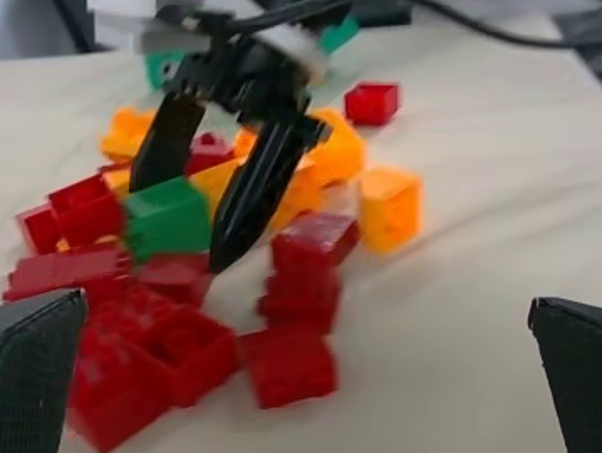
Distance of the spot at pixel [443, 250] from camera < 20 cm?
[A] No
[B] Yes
A
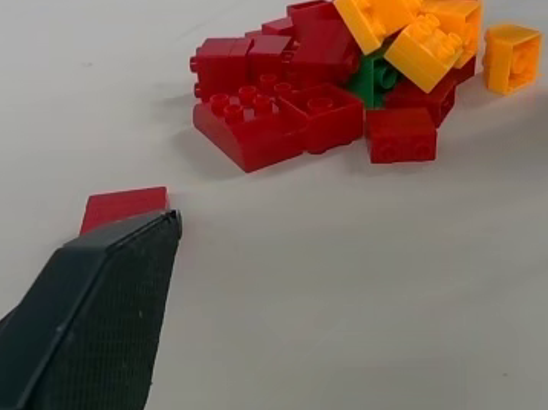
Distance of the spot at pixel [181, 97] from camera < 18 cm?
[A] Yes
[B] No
B
